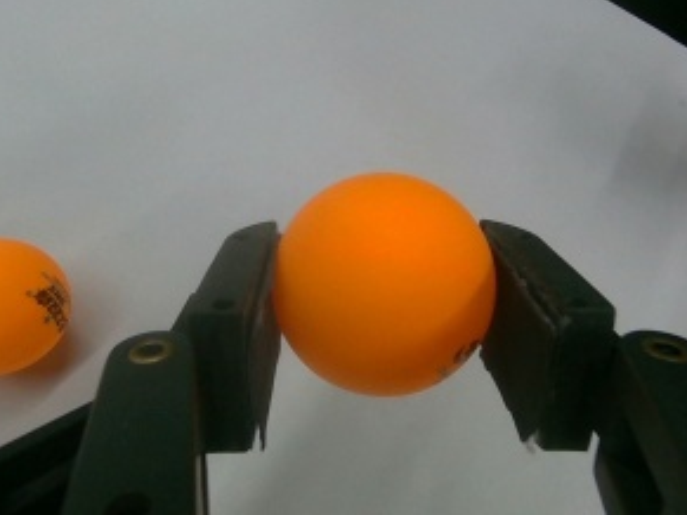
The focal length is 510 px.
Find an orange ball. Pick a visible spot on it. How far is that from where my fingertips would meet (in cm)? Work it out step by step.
Where the fingertips would meet: at (372, 265), depth ≈ 11.4 cm
Orange ball: at (385, 265), depth ≈ 7.0 cm
Forward = object depth - fingertip depth = 7.0 - 11.4 = -4.4 cm
Right of the fingertips ≈ -0.2 cm
Down from the fingertips ≈ -0.3 cm
Distance = √(forward² + right² + down²) = √((-4.4)² + (-0.2)² + (-0.3)²) = 4.4 cm
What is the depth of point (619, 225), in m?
0.279
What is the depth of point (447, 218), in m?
0.076
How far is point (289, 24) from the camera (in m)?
0.298
